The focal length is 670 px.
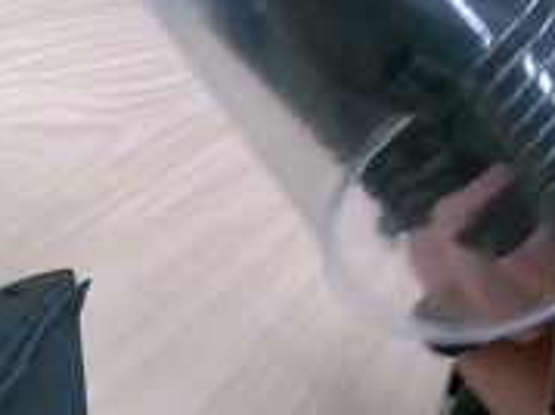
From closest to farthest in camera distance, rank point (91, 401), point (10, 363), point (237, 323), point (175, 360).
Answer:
point (10, 363) < point (91, 401) < point (175, 360) < point (237, 323)

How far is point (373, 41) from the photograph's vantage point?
0.130 meters

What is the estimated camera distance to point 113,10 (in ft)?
1.499

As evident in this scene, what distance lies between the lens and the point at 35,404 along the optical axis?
0.079 meters

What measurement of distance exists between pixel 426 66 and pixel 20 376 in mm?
92

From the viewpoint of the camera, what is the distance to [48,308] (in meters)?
0.085

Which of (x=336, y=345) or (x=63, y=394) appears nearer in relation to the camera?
(x=63, y=394)

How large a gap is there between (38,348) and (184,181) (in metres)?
0.298

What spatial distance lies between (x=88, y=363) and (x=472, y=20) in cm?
18.5

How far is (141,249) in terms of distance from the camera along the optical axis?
31.1 cm

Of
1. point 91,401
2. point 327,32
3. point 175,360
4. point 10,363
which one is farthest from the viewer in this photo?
point 175,360

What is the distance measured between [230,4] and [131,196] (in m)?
0.213

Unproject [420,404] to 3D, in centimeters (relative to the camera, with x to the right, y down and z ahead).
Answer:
(8.2, 11.4, 38.3)

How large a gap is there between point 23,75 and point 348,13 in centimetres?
25.9

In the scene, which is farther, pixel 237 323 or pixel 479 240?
pixel 237 323

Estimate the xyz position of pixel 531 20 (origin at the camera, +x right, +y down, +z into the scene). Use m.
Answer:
(0.048, -0.035, 0.131)

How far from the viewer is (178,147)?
1.297 feet

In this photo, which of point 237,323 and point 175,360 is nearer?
point 175,360

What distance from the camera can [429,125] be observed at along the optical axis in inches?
5.35

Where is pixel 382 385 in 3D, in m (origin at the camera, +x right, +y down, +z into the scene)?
(0.058, 0.100, 0.370)

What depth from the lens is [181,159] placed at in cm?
38.8

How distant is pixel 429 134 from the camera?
0.449 feet

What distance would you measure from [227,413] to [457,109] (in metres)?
0.187
